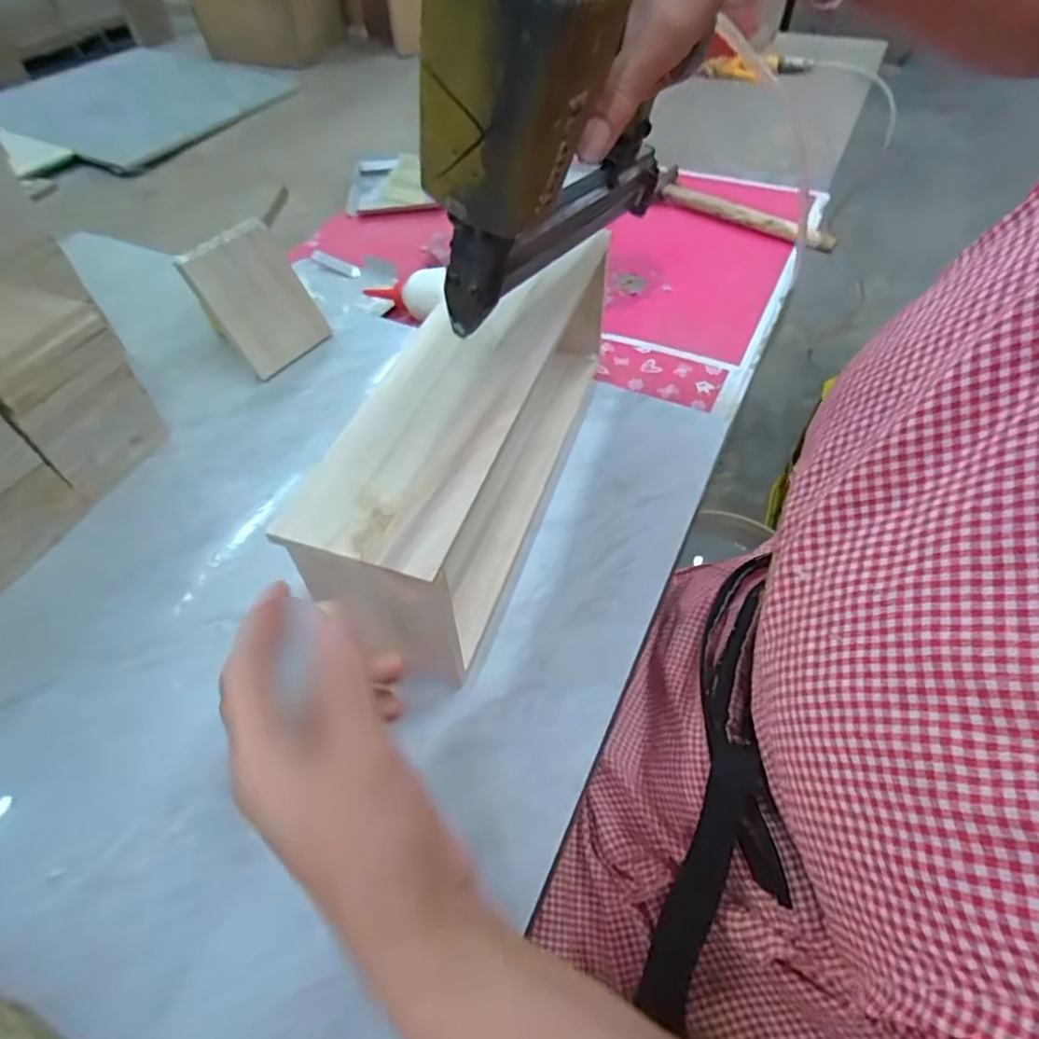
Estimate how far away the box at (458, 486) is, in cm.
42.3
